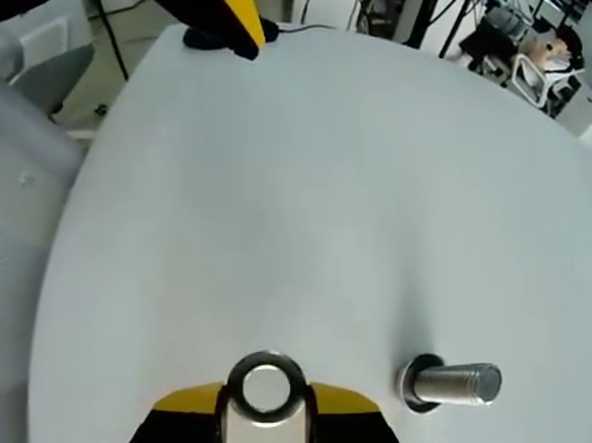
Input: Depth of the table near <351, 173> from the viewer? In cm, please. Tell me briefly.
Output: The distance between the lens and the table near <351, 173> is 21.1 centimetres.
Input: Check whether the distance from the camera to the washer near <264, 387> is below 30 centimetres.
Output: Yes
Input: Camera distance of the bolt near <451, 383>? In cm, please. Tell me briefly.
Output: In this image, the depth of the bolt near <451, 383> is roughly 10.4 centimetres.
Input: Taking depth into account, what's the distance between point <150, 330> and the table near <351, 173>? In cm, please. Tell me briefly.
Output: The real-world distance between point <150, 330> and the table near <351, 173> is approximately 17.3 centimetres.
